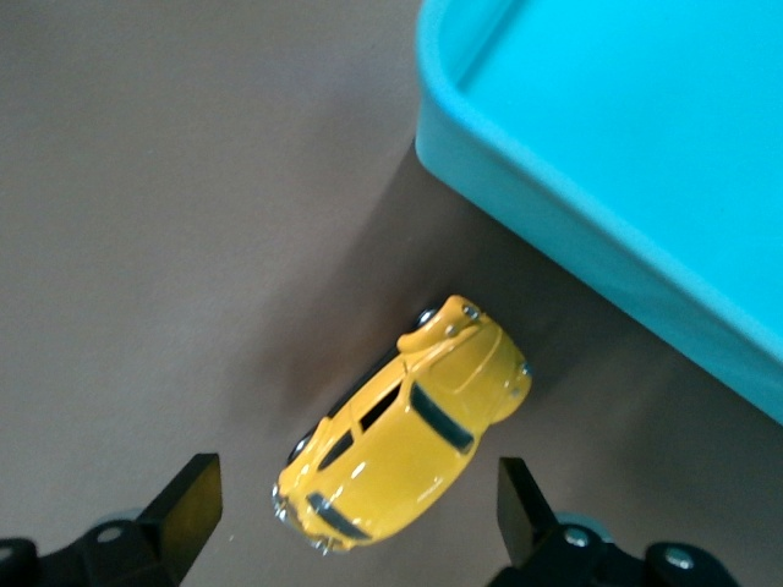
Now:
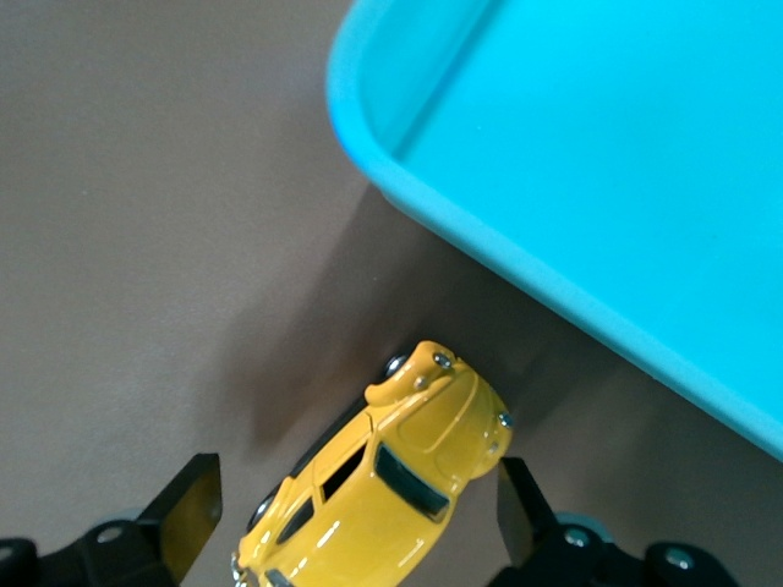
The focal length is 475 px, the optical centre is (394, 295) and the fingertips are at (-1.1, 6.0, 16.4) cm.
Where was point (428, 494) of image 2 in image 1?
[455, 430]
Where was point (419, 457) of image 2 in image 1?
[448, 397]
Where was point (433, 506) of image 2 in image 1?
[460, 441]
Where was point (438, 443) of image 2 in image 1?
[465, 385]
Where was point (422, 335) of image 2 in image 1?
[451, 292]
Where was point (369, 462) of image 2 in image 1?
[404, 399]
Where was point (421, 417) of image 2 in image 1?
[451, 361]
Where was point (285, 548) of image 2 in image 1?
[326, 474]
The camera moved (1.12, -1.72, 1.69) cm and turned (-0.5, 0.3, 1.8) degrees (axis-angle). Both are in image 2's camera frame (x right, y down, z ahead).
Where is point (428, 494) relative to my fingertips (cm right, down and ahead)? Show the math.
Same point in image 1: (455, 430)
Lens distortion: small
Corrected for the turn = (455, 430) rotated by (0.5, -0.3, -1.8) degrees = (456, 424)
Disparity in y = 424 - 494 = -70 px
Pixels from centre = 424 - 295 = 129 px
Depth = (focal length × move down - pixels from centre × move ahead) / disparity = (475 × (-1.72) - 129 × 1.69) / (-70) = (-817 - 218.01) / (-70) = -1035.01 / (-70) = 14.8 cm
Right of the camera = (x - centre x) × depth / focal length = (428 - 394) × 14.8 / 475 = 1.1 cm
Down from the camera = (y - centre y) × depth / focal length = (494 - 295) × 14.8 / 475 = 6.2 cm
Offset = (right, down, depth) - fingertips = (1.1, 6.2, 14.8) - (-1.1, 6.0, 16.4) = (2.2, 0.2, -1.6) cm
Is that point where the fingertips would close? maybe
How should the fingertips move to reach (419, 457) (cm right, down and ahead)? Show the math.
Same point in image 1: (448, 397)
Lens distortion: small
Corrected for the turn = (448, 397) rotated by (0.5, -0.3, -1.8) degrees = (448, 391)
Disparity in y = 391 - 457 = -66 px
Pixels from centre = 391 - 295 = 96 px
Depth = (focal length × move down - pixels from centre × move ahead) / disparity = (475 × (-1.72) - 96 × 1.69) / (-66) = (-817 - 162.24) / (-66) = -979.24 / (-66) = 14.8 cm
Right of the camera = (x - centre x) × depth / focal length = (419 - 394) × 14.8 / 475 = 0.8 cm
Down from the camera = (y - centre y) × depth / focal length = (457 - 295) × 14.8 / 475 = 5.0 cm
Offset = (right, down, depth) - fingertips = (0.8, 5.0, 14.8) - (-1.1, 6.0, 16.4) = (1.9, -1.0, -1.6) cm
Is that point where the fingertips would close? maybe
